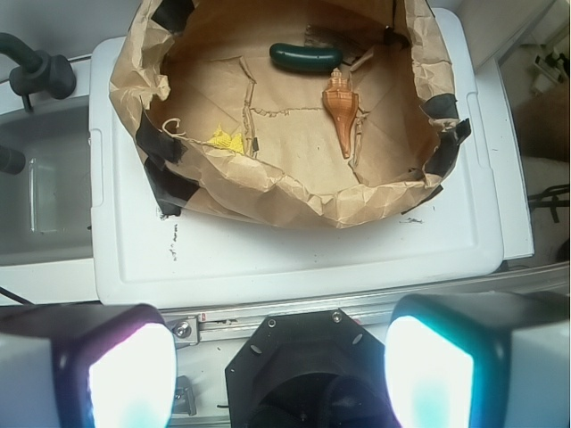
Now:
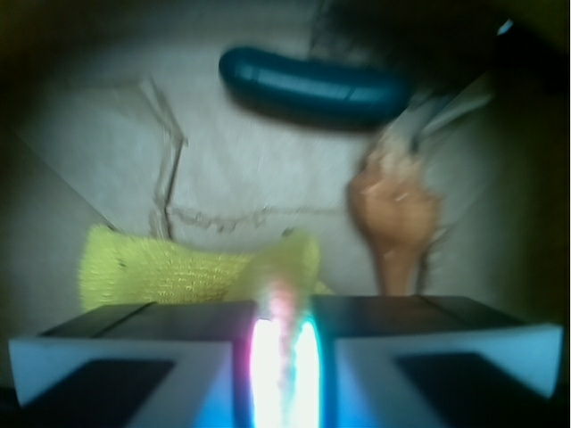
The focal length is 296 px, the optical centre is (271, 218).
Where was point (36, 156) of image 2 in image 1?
[194, 89]
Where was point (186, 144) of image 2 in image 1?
[256, 83]
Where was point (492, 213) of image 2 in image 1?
[388, 106]
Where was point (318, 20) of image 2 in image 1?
[307, 32]
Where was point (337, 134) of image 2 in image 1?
[317, 76]
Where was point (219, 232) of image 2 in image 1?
[270, 117]
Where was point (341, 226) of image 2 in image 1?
[320, 113]
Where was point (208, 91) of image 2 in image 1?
[264, 62]
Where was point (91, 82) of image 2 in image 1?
[217, 60]
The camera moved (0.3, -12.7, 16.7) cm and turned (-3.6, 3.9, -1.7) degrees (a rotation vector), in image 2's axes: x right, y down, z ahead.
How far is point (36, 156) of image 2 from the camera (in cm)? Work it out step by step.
Match in image 1: (194, 89)
Lens distortion: too large to triangulate
Estimated depth ≈ 11.5 cm
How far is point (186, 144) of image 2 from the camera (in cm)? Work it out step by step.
Match in image 1: (256, 83)
Lens distortion: small
Without the rotation = (256, 83) rotated by (3.6, -3.9, 1.7) degrees = (239, 58)
Shift in y = 58 - 144 = -86 px
Pixels from centre = 58 - 218 = -160 px
Depth = (focal length * move down - pixels from centre * move ahead) / shift = (296 * (-12.7) - (-160) * 16.7) / (-86) = (-3759.2 - (-2672)) / (-86) = -1087.2 / (-86) = 12.6 cm
